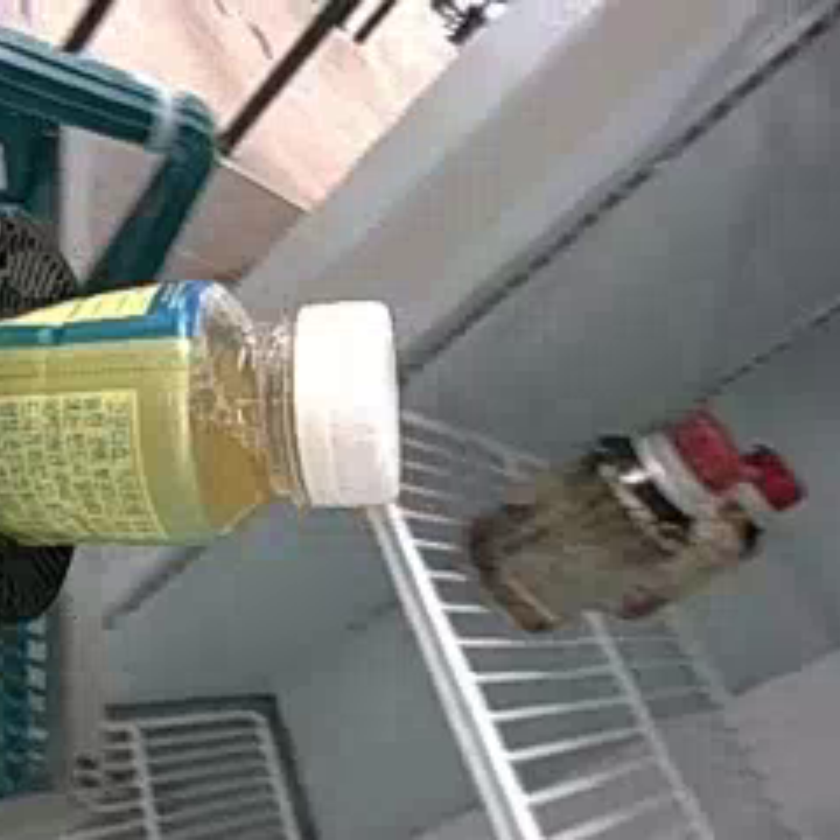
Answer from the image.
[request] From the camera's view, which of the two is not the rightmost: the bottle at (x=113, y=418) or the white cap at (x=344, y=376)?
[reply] the bottle
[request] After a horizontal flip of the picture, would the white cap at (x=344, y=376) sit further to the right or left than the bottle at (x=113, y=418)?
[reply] left
